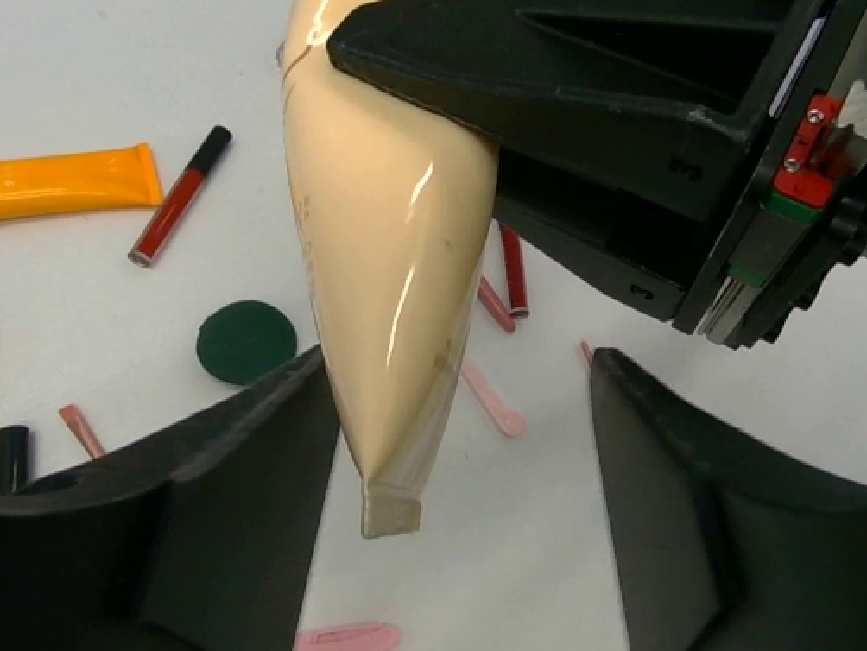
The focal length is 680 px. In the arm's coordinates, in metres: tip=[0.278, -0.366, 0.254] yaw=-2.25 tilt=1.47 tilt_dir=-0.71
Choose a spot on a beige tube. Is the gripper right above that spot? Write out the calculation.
Beige tube: pixel (399, 187)
Going straight down, the gripper lands at: (347, 560)
Error right in the picture ≈ -0.023 m (measured in the arm's xy plane; from this camera angle, the point appears right of the landing spot)
Error up in the picture ≈ 0.007 m
Picture right, in the arm's axes = (cos(yaw), sin(yaw)) = (cos(-2.25), sin(-2.25)) = (-0.628, -0.778)
Picture up, in the arm's axes = (-sin(yaw), cos(yaw)) = (0.778, -0.628)
Move = error right · picture right + error up · picture up = -0.023 · (-0.628, -0.778) + 0.007 · (0.778, -0.628) = (0.020, 0.013) m
New position = tip + move = (0.278, -0.366) + (0.020, 0.013) = (0.298, -0.353) m
Distance to move = √(0.020² + 0.013²) = 0.024 m
Lined up (within 0.02 m)? 0.024 ≥ 0.02, so no
